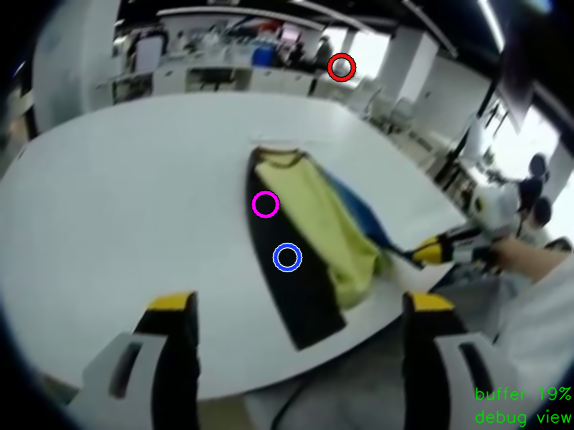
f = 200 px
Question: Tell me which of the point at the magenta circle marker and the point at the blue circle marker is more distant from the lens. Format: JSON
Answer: {"value": "point at the magenta circle marker"}

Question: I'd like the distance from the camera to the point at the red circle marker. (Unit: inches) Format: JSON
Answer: {"value_in": 149.5}

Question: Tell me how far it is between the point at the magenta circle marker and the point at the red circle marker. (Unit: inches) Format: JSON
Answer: {"value_in": 200.1}

